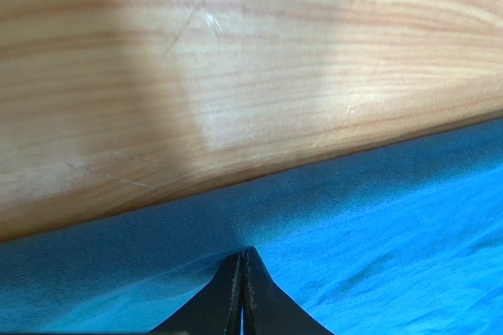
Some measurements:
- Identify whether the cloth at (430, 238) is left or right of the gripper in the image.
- right
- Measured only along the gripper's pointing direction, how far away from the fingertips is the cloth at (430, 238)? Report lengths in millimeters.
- 31mm
